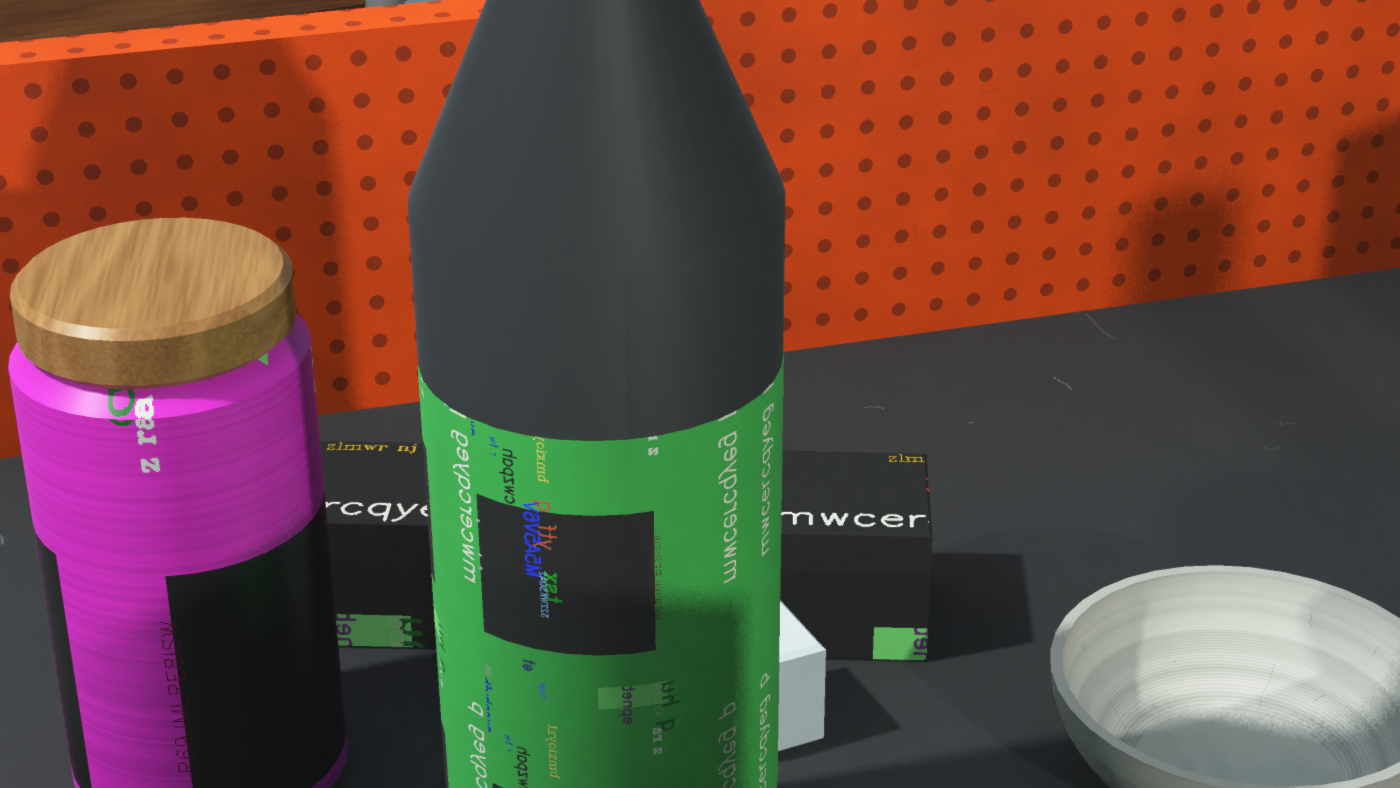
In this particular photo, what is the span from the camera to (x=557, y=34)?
0.445 meters

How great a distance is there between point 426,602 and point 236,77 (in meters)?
0.181

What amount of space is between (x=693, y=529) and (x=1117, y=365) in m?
0.368

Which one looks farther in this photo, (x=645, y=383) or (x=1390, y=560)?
(x=1390, y=560)

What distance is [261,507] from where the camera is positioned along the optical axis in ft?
1.805

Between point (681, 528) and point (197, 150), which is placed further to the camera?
point (197, 150)

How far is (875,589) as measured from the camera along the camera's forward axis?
0.650 metres

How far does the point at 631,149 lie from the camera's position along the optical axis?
17.61 inches

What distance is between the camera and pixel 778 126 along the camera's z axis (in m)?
0.787

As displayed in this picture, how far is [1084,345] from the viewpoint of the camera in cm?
83.0

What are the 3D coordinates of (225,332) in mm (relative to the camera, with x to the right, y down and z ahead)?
(-105, -14, 529)

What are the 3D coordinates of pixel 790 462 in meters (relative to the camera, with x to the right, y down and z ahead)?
(0.026, 0.019, 0.676)

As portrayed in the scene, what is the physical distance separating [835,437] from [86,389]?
30.2 centimetres

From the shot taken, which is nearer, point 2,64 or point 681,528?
point 681,528

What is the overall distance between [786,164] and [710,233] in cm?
34.3

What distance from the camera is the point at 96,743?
0.577 metres

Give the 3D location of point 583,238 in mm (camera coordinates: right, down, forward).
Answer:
(-22, -29, 448)

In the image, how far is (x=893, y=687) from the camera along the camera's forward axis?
65.0cm

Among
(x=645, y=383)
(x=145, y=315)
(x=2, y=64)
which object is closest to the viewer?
(x=645, y=383)

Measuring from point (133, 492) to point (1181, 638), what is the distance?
279 mm

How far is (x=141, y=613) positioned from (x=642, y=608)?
135 mm

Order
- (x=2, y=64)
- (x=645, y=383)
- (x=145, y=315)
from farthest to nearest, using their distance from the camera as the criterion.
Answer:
(x=2, y=64)
(x=145, y=315)
(x=645, y=383)

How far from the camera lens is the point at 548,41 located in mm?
446
